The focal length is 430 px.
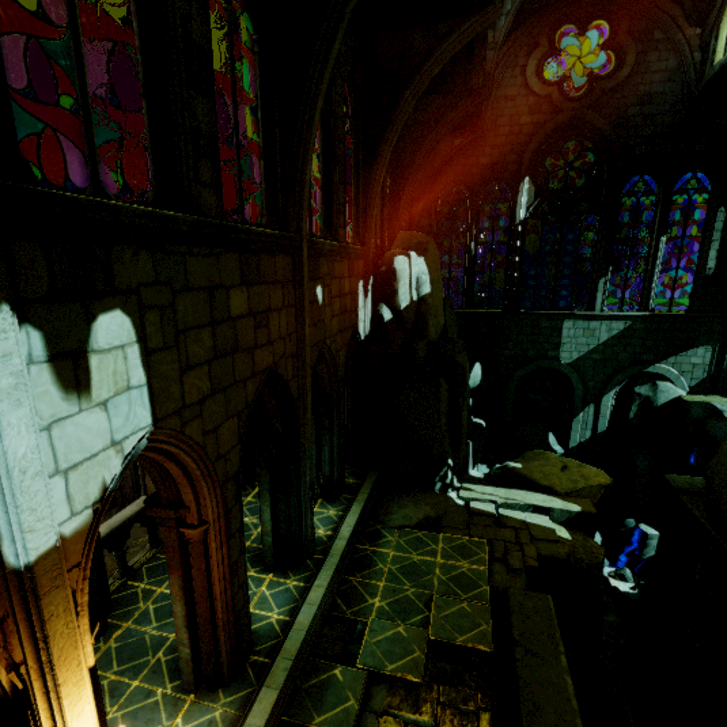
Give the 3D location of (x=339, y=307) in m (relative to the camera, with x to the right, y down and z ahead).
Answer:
(-0.66, -1.44, 11.36)

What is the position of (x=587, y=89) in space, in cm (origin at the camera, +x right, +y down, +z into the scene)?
(1056, -1298, 2188)

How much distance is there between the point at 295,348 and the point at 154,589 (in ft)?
19.2

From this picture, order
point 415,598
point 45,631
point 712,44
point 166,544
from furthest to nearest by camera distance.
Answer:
point 712,44
point 415,598
point 166,544
point 45,631

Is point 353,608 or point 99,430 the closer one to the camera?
point 99,430

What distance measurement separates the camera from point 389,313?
1428 cm

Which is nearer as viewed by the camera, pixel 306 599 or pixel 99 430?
pixel 99 430

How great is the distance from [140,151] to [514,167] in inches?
871

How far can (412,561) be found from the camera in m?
10.2

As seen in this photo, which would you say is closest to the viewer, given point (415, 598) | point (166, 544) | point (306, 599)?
point (166, 544)

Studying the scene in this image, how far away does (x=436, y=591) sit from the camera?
30.5ft

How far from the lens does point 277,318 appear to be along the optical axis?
303 inches

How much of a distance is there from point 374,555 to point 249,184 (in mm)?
8636

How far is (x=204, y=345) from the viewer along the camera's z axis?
5.50 metres

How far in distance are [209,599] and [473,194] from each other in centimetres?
2294

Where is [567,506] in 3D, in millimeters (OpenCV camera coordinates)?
(5843, 4125, 12707)

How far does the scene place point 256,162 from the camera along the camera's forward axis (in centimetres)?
747

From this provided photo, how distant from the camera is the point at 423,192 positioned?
79.2 feet

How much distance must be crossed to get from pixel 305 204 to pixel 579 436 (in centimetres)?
2253

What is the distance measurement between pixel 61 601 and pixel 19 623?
294mm

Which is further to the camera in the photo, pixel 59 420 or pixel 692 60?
pixel 692 60

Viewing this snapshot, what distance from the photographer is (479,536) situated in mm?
11438

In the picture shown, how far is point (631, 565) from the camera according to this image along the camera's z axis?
2410 centimetres
